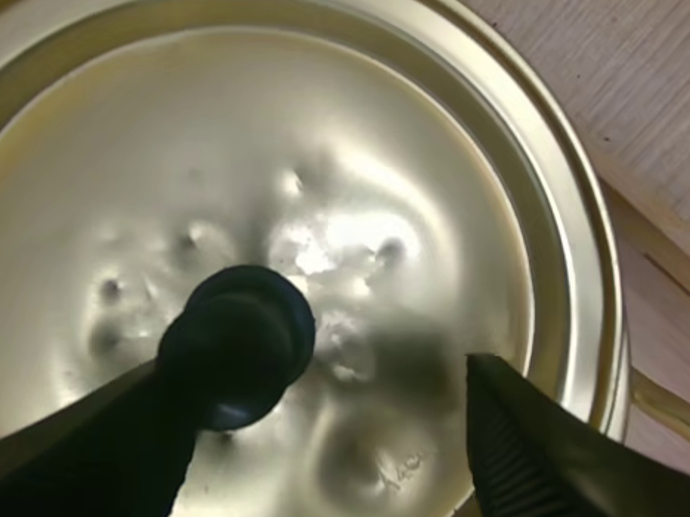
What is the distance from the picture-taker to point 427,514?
0.466ft

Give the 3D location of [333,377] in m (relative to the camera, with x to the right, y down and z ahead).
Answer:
(-0.003, 0.029, 0.141)

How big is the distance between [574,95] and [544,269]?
8.5 cm

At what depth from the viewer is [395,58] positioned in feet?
0.429

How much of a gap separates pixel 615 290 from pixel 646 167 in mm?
84

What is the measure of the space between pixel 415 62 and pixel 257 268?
0.060m

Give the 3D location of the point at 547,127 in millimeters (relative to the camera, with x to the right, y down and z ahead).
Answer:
(46, -30, 127)

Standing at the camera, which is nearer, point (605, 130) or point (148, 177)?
point (148, 177)

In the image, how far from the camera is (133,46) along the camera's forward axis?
13.4cm

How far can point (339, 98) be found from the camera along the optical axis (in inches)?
5.30

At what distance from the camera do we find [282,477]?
0.468 feet

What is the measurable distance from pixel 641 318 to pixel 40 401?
0.190 metres

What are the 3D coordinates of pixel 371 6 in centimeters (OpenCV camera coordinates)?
(0.6, -5.6, 12.4)

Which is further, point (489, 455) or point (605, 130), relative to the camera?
point (605, 130)

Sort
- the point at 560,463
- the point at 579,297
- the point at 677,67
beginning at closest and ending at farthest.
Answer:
1. the point at 560,463
2. the point at 579,297
3. the point at 677,67

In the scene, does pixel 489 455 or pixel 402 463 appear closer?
pixel 489 455

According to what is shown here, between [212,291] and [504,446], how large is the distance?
66mm

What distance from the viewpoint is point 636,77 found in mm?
190

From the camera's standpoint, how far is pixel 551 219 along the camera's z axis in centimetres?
13.3

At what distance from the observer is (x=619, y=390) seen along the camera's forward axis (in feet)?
0.429

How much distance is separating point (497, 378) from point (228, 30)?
0.319 feet

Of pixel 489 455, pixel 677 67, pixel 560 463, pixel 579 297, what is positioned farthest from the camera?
pixel 677 67

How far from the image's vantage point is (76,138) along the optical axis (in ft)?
0.450
